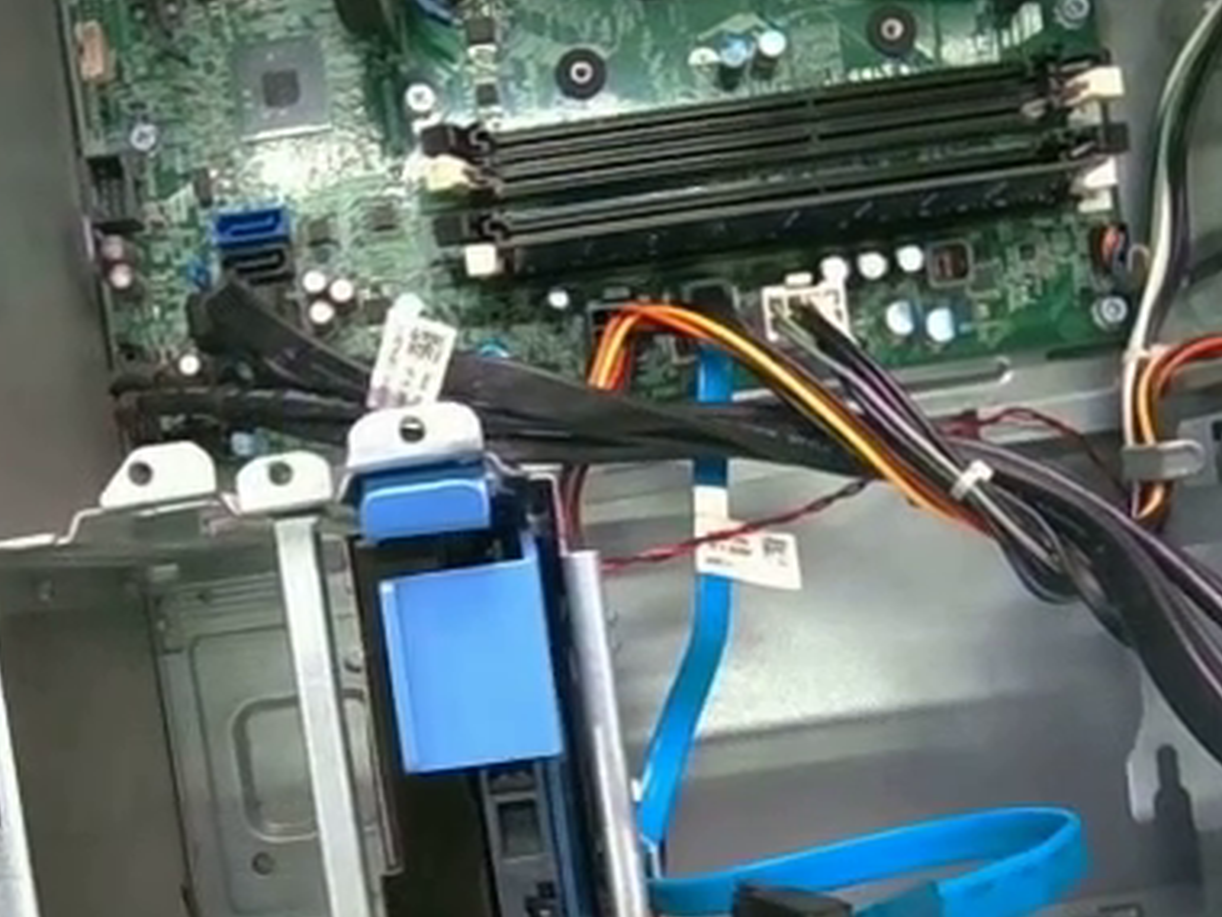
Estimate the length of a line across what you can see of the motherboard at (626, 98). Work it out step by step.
Physical size ~ 24.0 cm
Edge pixels: (82, 98), (1107, 98)
Size in pixels = 1107 - 82 = 1025 px
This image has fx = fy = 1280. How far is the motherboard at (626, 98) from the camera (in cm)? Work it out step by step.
Depth = focal length * physical size / size in pixels = 1280 * 24.0 / 1025 = 30.0 cm
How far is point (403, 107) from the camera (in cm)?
30.4
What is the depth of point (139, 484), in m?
0.168
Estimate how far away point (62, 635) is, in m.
0.246
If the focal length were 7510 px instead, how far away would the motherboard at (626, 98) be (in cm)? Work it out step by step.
Depth = focal length * physical size / size in pixels = 7510 * 24.0 / 1025 = 175.8 cm
